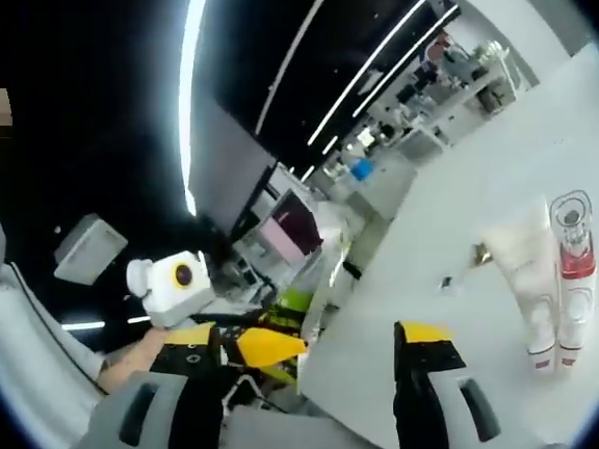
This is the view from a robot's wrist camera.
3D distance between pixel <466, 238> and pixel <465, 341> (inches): 9.9
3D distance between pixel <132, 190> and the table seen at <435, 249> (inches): 122.1
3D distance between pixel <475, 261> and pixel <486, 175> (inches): 13.0
